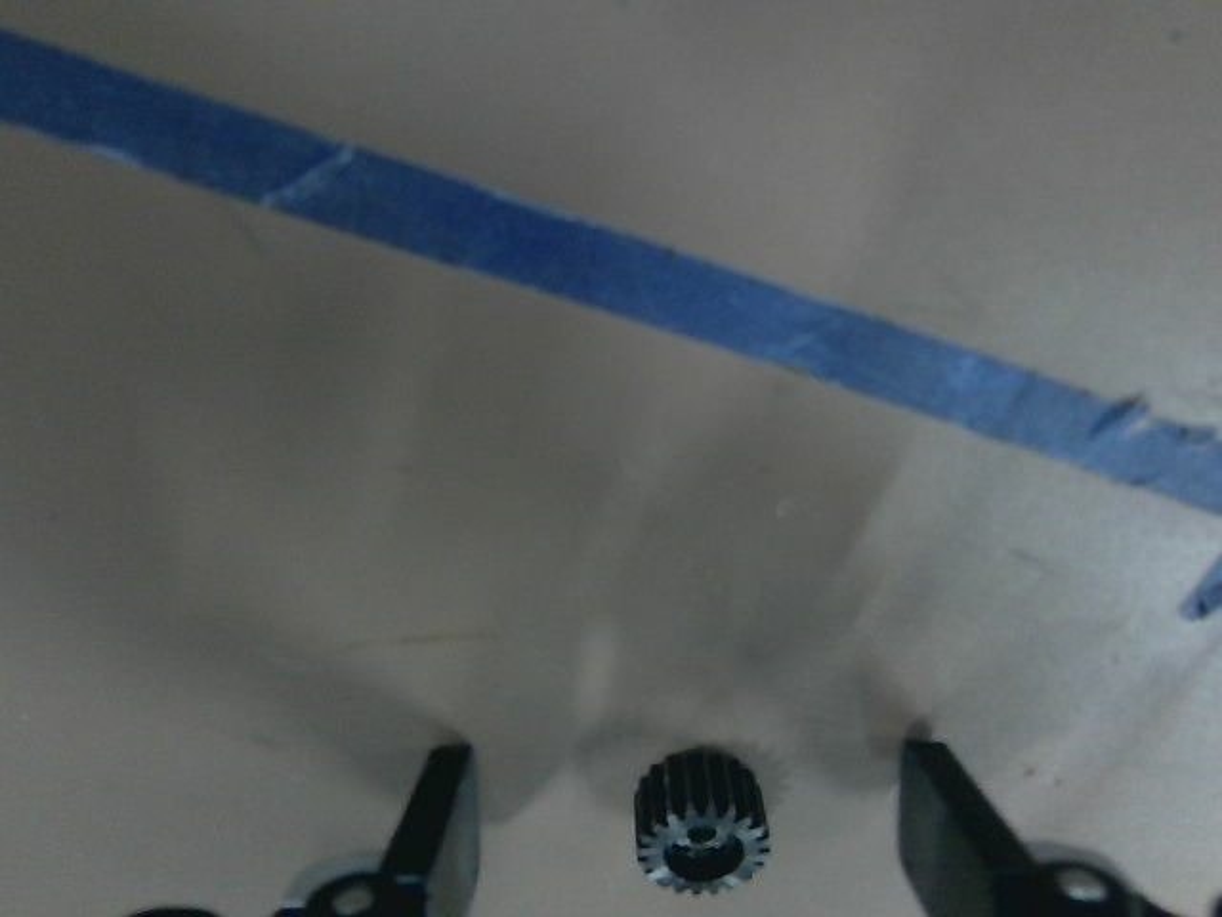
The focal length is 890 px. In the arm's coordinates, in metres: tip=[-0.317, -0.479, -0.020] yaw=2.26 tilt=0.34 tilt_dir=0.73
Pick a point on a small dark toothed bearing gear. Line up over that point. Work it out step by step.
Small dark toothed bearing gear: pixel (701, 826)
Spot straight below the gripper: (684, 779)
Error right in the image ~ 0.001 m
Error up in the image ~ 0.006 m, after correcting for the viewing angle (in raw pixels, the point is below the landing spot)
Image right, in the arm's axes = (cos(yaw), sin(yaw)) = (cos(2.26), sin(2.26)) = (-0.636, 0.772)
Image up, in the arm's axes = (-sin(yaw), cos(yaw)) = (-0.772, -0.636)
Move = error right * image right + error up * image up = 0.001 * (-0.636, 0.772) + 0.006 * (-0.772, -0.636) = (-0.005, -0.003) m
New position = tip + move = (-0.317, -0.479) + (-0.005, -0.003) = (-0.322, -0.482) m
Length of the move = sqrt((-0.005)**2 + (-0.003)**2) = 0.006 m
Lined up to begin with (within 0.02 m)? 0.006 < 0.02, so yes
